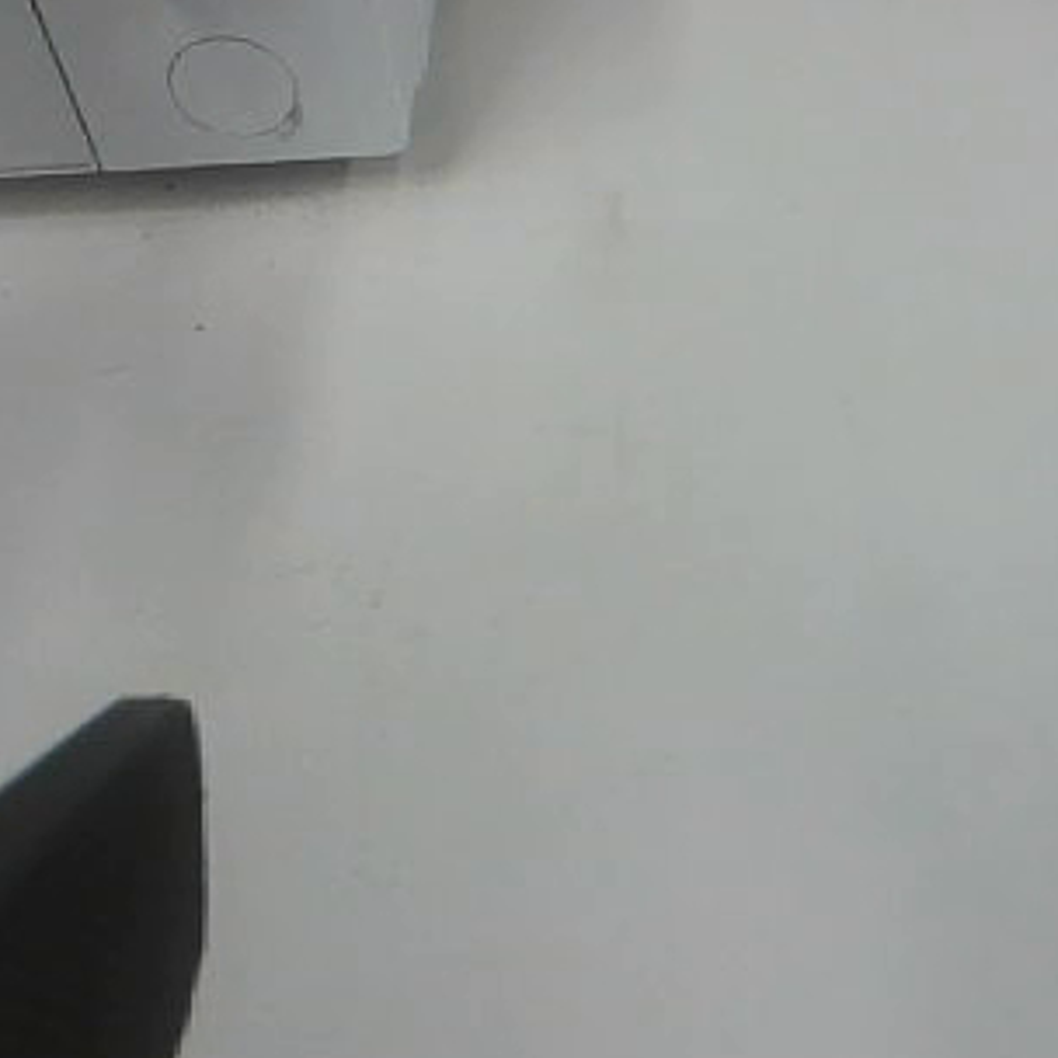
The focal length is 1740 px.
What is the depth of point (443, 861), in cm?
38.7
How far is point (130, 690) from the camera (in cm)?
42.3
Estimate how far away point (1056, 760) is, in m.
0.39
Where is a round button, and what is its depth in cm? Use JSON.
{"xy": [231, 85], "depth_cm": 49.6}
